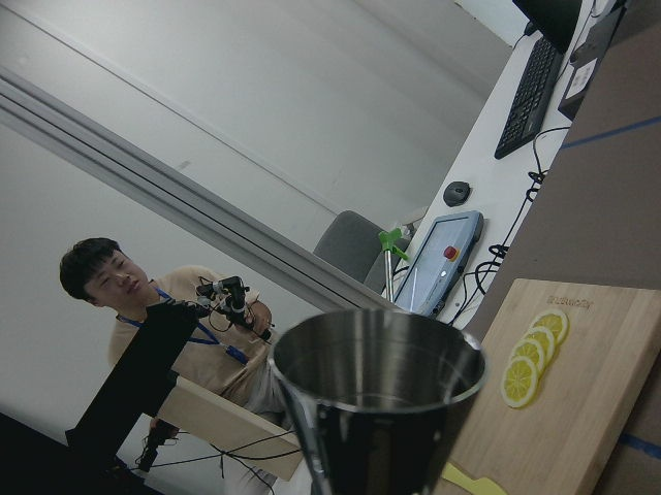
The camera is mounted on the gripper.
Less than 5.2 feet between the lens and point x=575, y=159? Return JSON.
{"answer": true}
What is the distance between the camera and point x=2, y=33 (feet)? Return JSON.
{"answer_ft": 8}
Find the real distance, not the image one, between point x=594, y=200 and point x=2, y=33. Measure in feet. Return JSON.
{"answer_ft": 9}
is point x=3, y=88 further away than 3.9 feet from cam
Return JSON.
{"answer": false}
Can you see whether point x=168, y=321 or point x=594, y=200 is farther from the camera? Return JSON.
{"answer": "point x=168, y=321"}
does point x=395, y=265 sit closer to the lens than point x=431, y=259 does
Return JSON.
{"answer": false}
